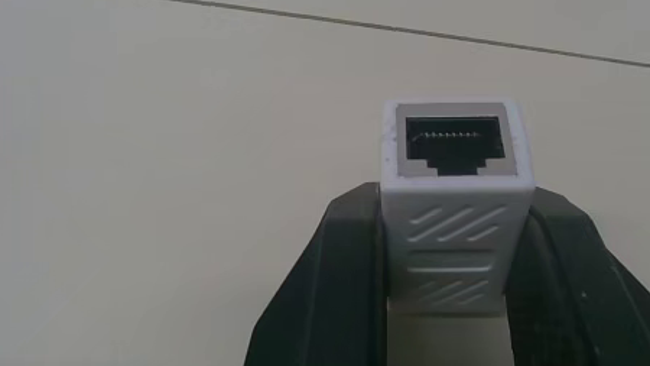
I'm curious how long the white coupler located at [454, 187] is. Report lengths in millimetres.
I'd put the white coupler located at [454, 187] at 34 millimetres.

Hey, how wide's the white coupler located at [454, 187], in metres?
That'd be about 0.020 metres.

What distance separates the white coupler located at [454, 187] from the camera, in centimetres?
7.5 centimetres from the camera.

